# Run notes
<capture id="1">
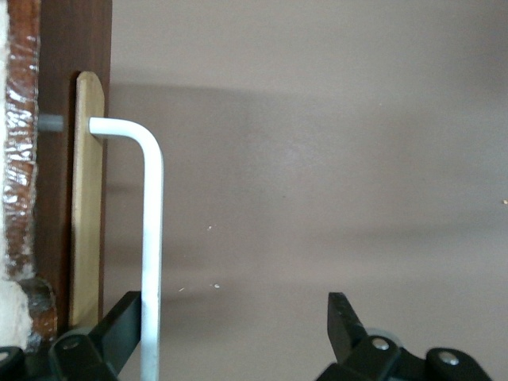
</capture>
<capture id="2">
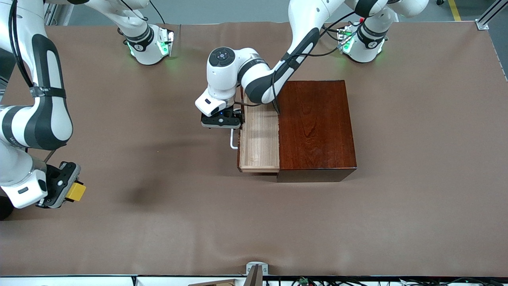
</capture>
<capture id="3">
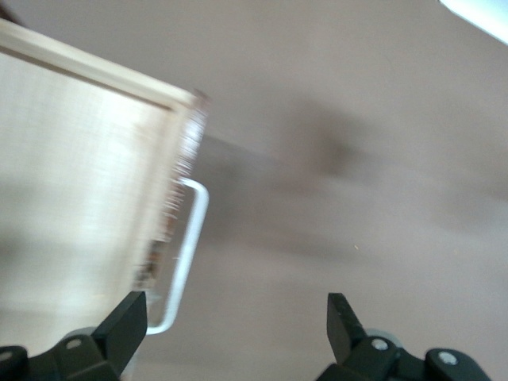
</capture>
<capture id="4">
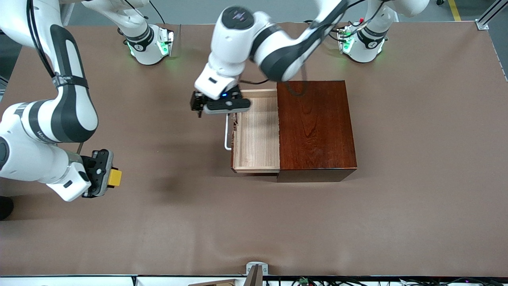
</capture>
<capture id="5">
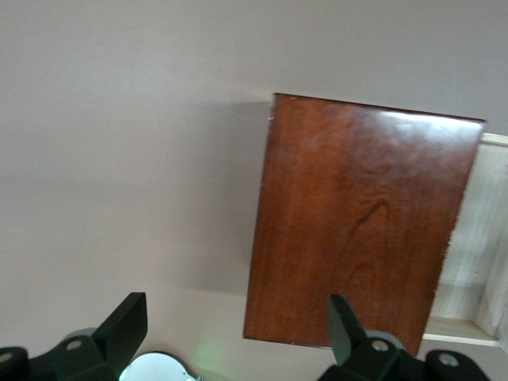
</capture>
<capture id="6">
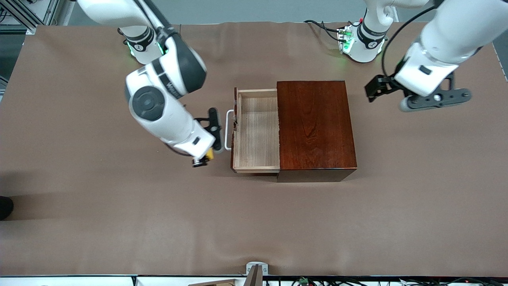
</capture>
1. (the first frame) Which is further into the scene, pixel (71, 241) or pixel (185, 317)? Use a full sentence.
Between pixel (71, 241) and pixel (185, 317), the one lying at greater depth is pixel (185, 317).
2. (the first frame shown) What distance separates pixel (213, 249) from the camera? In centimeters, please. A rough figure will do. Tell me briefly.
Pixel (213, 249) lies at roughly 29 centimeters from the camera.
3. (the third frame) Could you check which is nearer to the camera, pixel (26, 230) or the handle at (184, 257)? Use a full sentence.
Of pixel (26, 230) and the handle at (184, 257), nearest the camera position is pixel (26, 230).
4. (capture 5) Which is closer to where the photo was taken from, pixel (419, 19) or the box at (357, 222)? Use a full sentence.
Between pixel (419, 19) and the box at (357, 222), the one more in the foreground is the box at (357, 222).
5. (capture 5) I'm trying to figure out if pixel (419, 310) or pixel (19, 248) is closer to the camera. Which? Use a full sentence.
Of the two, pixel (419, 310) and pixel (19, 248), the one nearest the camera is pixel (419, 310).
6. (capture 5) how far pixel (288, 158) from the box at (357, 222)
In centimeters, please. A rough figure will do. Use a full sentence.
distance from pixel (288, 158) to the box at (357, 222) is roughly 12 centimeters
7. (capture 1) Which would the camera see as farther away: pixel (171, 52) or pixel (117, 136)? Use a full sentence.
Comparing pixel (171, 52) with pixel (117, 136), the object at greater depth is pixel (171, 52).
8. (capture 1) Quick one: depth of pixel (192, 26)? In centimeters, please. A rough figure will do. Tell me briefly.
Pixel (192, 26) is at a depth of 29 centimeters.
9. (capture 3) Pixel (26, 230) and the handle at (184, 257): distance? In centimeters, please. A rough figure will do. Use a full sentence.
The distance separating pixel (26, 230) and the handle at (184, 257) is roughly 22 centimeters.
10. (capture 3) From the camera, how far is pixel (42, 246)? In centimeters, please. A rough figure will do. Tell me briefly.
The image puts pixel (42, 246) at a depth of 29 centimeters.
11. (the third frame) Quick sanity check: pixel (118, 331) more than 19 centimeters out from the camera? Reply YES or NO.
NO
